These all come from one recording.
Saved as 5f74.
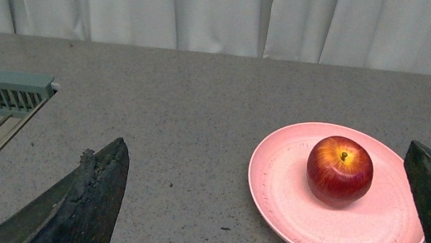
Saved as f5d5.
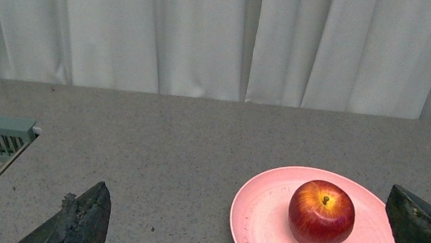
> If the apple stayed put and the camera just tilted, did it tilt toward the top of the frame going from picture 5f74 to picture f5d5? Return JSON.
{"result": "yes"}
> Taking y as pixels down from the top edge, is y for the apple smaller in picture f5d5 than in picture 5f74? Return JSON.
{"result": "no"}
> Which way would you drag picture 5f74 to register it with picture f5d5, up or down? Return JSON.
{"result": "down"}
